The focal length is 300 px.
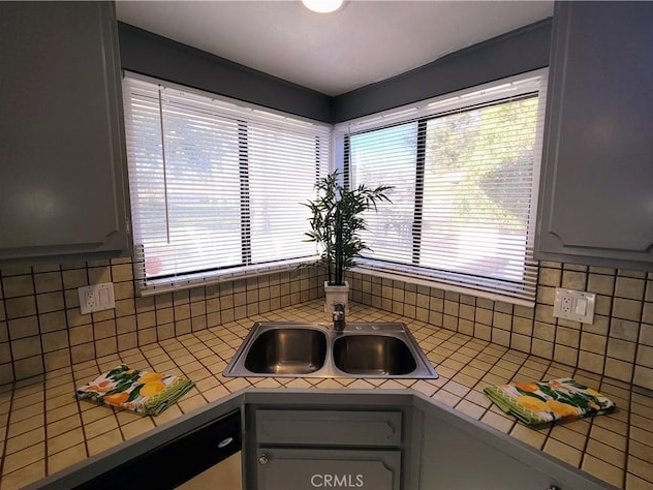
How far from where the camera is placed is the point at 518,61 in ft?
4.17

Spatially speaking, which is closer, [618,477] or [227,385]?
[618,477]

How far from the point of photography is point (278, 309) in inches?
73.9

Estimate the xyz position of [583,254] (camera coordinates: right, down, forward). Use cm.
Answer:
(77, 3, 89)

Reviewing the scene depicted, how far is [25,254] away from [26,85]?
44 cm

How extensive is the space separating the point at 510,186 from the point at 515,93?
1.32ft

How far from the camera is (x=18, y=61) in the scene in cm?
76

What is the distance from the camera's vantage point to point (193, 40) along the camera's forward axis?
4.42ft

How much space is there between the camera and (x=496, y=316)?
4.66 feet

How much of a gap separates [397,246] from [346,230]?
0.36 m

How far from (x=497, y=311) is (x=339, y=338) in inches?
30.4

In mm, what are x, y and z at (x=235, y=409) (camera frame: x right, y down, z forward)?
(-318, 573, 1034)

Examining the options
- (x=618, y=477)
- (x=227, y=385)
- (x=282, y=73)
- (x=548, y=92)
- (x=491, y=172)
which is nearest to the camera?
(x=618, y=477)

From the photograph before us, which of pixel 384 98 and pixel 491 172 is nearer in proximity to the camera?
pixel 491 172

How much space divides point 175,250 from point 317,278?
944 mm

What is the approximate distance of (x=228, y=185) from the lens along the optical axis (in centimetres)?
162

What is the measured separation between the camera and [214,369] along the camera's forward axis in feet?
3.88

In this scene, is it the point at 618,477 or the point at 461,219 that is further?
the point at 461,219

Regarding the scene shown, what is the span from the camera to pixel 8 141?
75 cm

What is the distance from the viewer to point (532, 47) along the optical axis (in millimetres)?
1227

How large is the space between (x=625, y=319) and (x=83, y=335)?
212 centimetres

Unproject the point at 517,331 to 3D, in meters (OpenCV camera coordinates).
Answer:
(0.87, 0.40, 1.36)

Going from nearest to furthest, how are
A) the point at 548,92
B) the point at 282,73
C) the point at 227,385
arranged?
the point at 548,92
the point at 227,385
the point at 282,73
